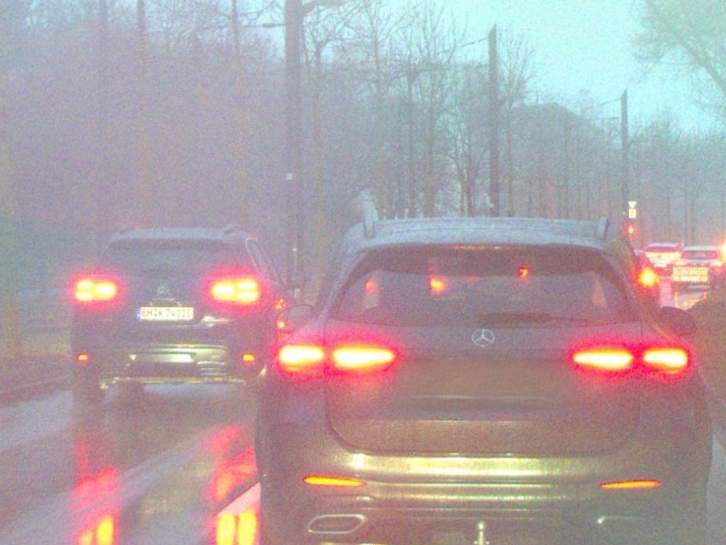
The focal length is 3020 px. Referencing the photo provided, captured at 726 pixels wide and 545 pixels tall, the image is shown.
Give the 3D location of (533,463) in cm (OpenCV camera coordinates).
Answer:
(65, 72, 1148)

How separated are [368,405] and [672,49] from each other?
9838 mm

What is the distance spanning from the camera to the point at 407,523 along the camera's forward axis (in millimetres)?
11467

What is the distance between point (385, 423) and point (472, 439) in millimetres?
340

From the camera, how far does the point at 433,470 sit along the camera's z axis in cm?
1149

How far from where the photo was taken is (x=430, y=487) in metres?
11.4

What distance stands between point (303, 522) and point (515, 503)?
815mm

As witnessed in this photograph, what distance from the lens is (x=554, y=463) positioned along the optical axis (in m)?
11.5

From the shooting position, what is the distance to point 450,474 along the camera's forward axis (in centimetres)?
1145

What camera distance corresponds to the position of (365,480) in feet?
37.7

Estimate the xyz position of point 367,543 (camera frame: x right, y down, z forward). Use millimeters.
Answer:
(16, 1015, 11395)

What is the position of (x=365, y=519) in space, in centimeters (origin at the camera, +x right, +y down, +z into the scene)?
(1, 93, 1148)

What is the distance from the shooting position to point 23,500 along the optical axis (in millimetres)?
11433

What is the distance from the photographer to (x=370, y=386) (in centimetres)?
1149

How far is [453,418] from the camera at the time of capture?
1149 cm
